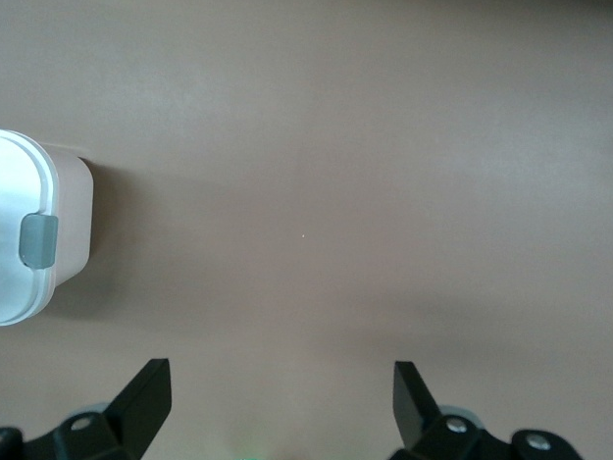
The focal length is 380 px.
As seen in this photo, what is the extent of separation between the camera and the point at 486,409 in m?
0.66

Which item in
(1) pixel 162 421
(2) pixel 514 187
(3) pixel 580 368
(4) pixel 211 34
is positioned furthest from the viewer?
(3) pixel 580 368

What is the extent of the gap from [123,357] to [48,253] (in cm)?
25.7

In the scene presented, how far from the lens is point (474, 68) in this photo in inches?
22.95

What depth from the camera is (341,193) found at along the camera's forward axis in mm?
605

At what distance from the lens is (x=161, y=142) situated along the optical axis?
0.59 meters

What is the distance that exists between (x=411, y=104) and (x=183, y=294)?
475 millimetres

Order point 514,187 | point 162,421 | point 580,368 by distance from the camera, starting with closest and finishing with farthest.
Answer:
point 162,421, point 514,187, point 580,368

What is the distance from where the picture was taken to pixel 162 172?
0.60 metres

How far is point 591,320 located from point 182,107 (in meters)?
0.77

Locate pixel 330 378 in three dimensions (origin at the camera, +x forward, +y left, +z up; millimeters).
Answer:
(648, -41, -255)

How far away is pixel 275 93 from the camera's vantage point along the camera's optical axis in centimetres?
58.3

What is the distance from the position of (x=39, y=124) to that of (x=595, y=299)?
0.95 metres

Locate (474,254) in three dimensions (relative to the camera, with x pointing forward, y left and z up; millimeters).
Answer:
(623, -278, -41)

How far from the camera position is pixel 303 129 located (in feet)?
1.94

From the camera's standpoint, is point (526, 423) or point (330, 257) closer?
point (330, 257)

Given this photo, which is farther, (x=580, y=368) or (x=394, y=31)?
(x=580, y=368)

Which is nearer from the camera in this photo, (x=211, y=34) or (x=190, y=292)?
(x=211, y=34)

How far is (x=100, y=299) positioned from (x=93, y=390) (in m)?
0.16

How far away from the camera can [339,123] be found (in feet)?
1.94

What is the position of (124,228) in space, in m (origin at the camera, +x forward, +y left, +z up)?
(0.607, 0.291, 0.003)

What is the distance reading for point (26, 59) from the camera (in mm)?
570

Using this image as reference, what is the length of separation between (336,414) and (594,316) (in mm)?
477
